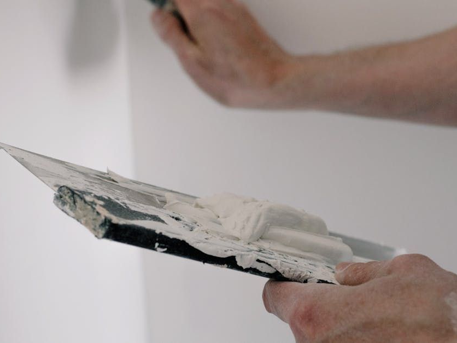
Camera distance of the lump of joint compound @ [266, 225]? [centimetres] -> 68.1 cm
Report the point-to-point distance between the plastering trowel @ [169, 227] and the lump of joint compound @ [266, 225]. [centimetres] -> 10.6 cm
